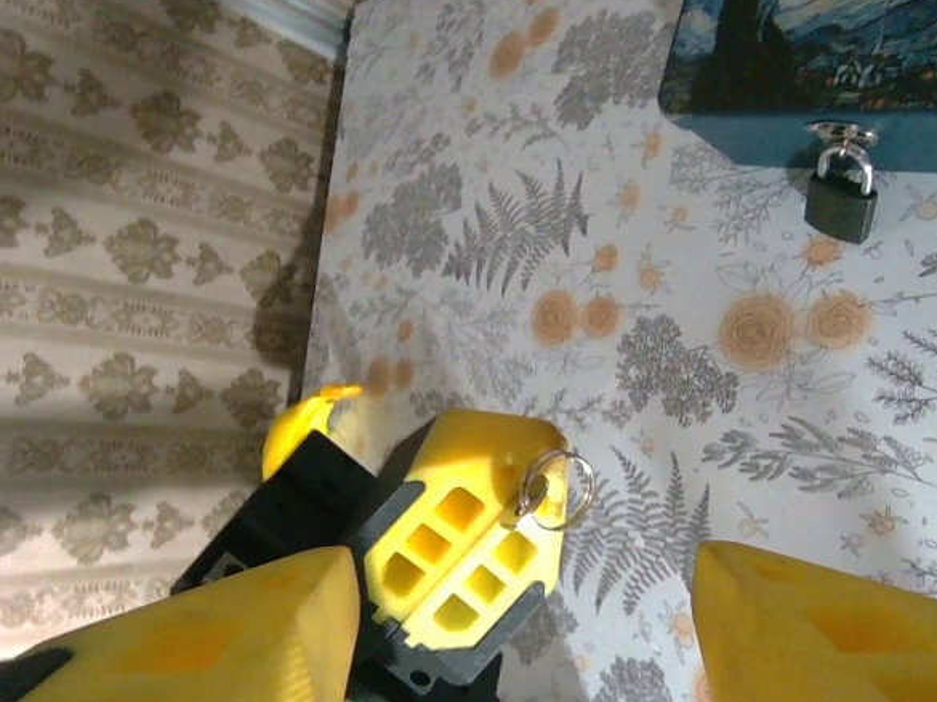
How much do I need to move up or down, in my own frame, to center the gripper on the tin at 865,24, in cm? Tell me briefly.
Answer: Looks like 8.0 cm up.
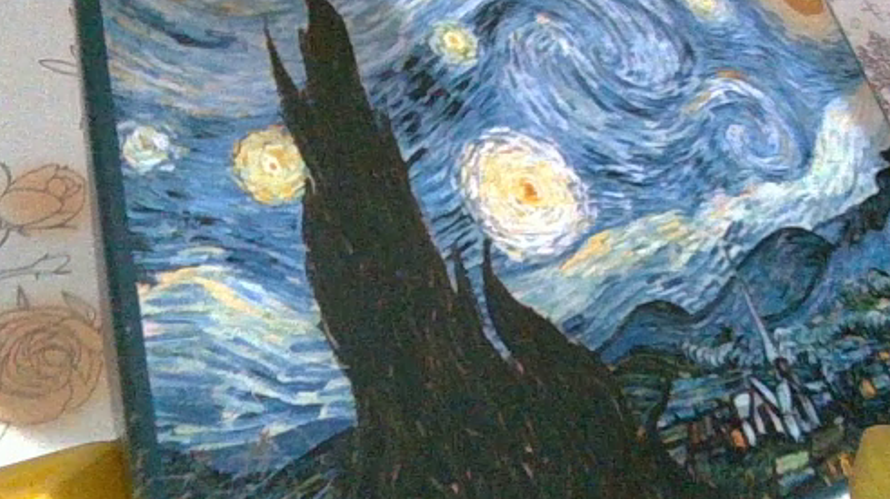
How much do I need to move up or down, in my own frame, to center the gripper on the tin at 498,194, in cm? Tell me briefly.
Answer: Looks like 2.4 cm up.
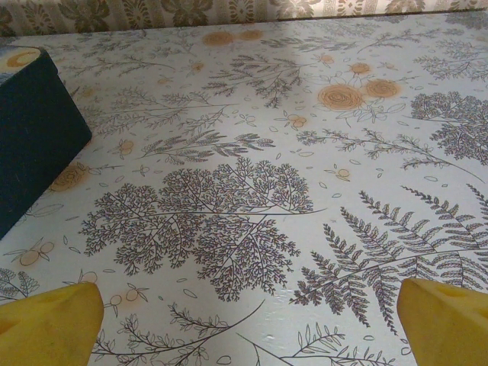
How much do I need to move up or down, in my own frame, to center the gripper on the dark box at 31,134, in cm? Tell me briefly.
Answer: Looks like 1.6 cm up.
